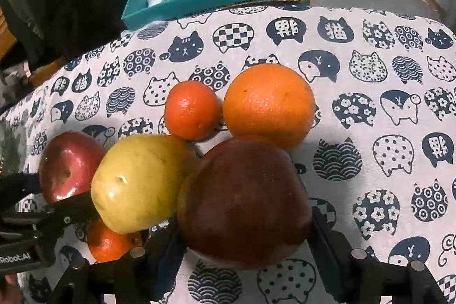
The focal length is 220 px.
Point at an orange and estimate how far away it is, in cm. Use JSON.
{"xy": [270, 102], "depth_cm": 12.4}
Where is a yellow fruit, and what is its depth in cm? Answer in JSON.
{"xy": [137, 180], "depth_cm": 11.0}
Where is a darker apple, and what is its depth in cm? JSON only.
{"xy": [71, 158], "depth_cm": 12.1}
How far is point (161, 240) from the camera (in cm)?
8.2
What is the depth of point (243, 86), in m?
0.130
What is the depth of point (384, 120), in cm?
16.0
